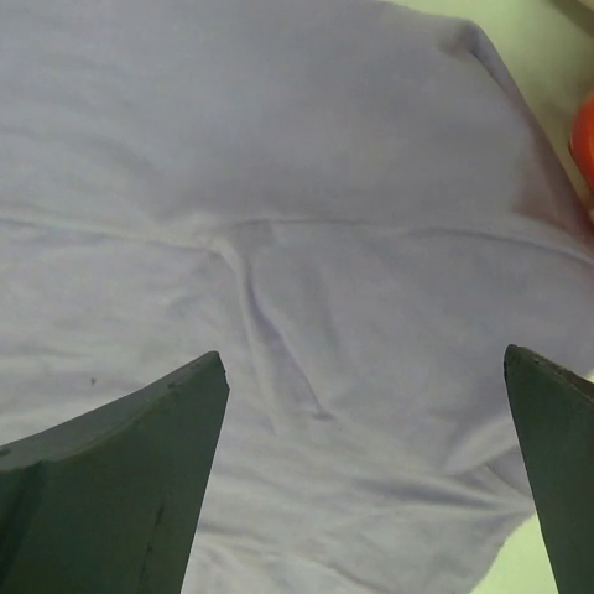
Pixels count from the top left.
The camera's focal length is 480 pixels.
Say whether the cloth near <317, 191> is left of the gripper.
yes

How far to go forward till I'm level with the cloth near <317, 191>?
approximately 12 cm

